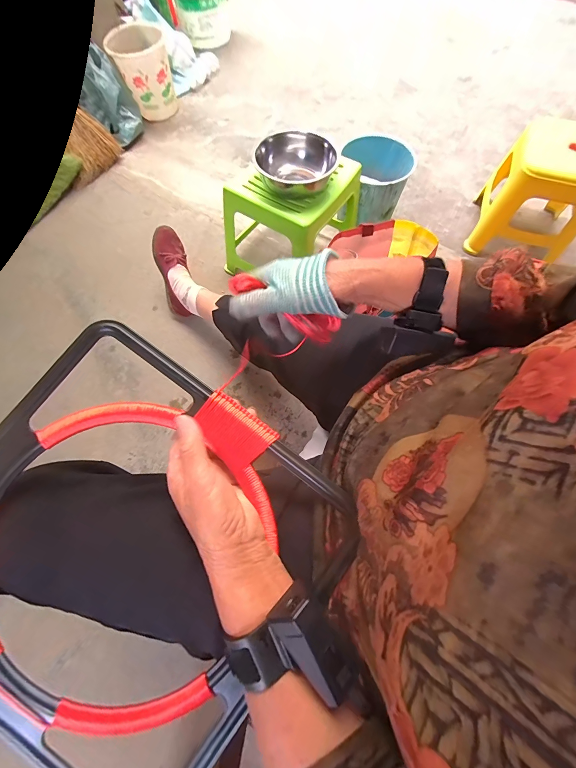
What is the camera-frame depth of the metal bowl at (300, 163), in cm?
78.0
